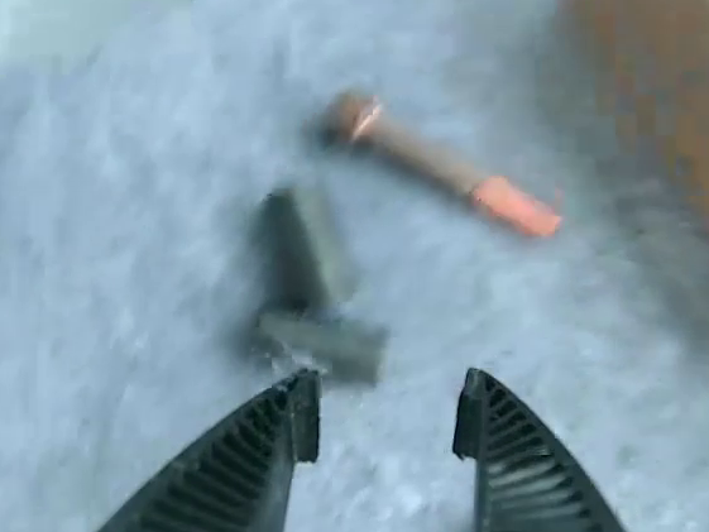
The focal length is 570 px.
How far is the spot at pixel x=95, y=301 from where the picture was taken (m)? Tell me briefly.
About 0.162 metres from the camera.
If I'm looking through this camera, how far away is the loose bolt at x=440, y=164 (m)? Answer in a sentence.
It's 0.169 metres away.
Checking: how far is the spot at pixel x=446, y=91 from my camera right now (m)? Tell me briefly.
Looks like 0.181 metres.
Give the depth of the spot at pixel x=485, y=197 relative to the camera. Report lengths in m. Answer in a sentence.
That's 0.168 metres.
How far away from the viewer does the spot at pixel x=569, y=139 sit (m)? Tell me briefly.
Looks like 0.182 metres.
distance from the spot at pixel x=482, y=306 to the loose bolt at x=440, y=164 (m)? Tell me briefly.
Around 0.044 metres.
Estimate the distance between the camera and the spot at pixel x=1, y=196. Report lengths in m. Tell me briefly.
0.163 metres or so.
